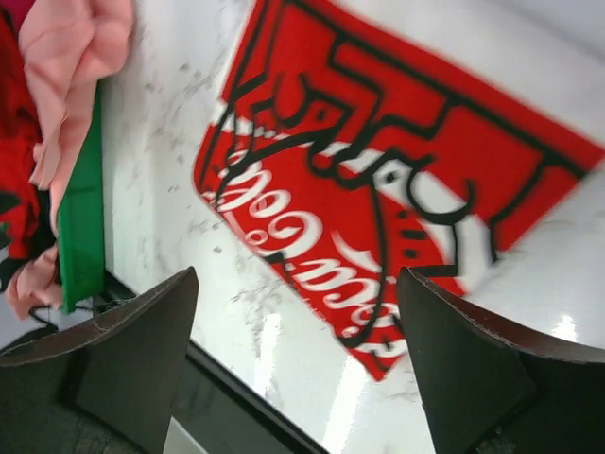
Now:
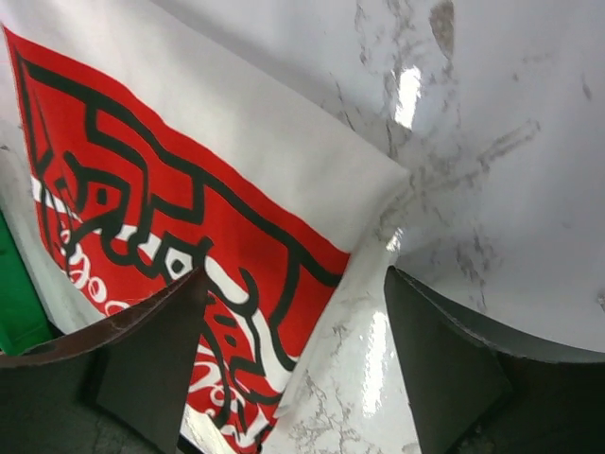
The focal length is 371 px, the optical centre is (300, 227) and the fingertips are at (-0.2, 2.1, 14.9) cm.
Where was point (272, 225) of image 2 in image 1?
[532, 137]
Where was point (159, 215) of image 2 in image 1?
[388, 131]
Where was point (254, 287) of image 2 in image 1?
[475, 194]
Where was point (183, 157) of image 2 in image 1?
[438, 84]
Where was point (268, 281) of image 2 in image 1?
[500, 186]
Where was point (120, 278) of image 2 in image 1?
[313, 189]
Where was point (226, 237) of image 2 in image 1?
[458, 153]
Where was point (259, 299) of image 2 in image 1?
[477, 205]
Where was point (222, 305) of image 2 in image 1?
[414, 219]
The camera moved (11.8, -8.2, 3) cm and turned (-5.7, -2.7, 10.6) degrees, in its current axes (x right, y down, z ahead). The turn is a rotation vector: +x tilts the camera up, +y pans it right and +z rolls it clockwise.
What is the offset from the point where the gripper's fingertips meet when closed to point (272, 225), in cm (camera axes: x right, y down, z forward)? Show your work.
Match in image 1: (532, 137)
Lens distortion: small
Corrected for the turn = (532, 137) rotated by (5.7, 2.7, -10.6) degrees = (540, 47)
Parallax in x = 540 − 272 = 268 px
Pixels from centre = 540 − 300 = 240 px
Depth = (focal length × move right − pixels from centre × move ahead) / parallax = (371 × 11.8 − 240 × 3) / 268 = (4377.8 − 720) / 268 = 3657.8 / 268 = 13.6 cm
Right of the camera = (x − centre x) × depth / focal length = (272 − 300) × 13.6 / 371 = -1.0 cm
Down from the camera = (y − centre y) × depth / focal length = (225 − 227) × 13.6 / 371 = -0.1 cm
Offset = (right, down, depth) − fingertips = (-1.0, -0.1, 13.6) − (-0.2, 2.1, 14.9) = (-0.8, -2.2, -1.3) cm
Would the fingertips close on that exact spot? no
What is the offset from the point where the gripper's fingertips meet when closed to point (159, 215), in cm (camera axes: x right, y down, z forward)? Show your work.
Match in image 1: (388, 131)
Lens distortion: small
Corrected for the turn = (388, 131) rotated by (5.7, 2.7, -10.6) degrees = (386, 72)
Parallax in x = 386 − 159 = 227 px
Pixels from centre = 386 − 300 = 86 px
Depth = (focal length × move right − pixels from centre × move ahead) / parallax = (371 × 11.8 − 86 × 3) / 227 = (4377.8 − 258) / 227 = 4119.8 / 227 = 18.1 cm
Right of the camera = (x − centre x) × depth / focal length = (159 − 300) × 18.1 / 371 = -6.9 cm
Down from the camera = (y − centre y) × depth / focal length = (215 − 227) × 18.1 / 371 = -0.6 cm
Offset = (right, down, depth) − fingertips = (-6.9, -0.6, 18.1) − (-0.2, 2.1, 14.9) = (-6.7, -2.7, 3.2) cm
Would the fingertips close on that exact spot? no
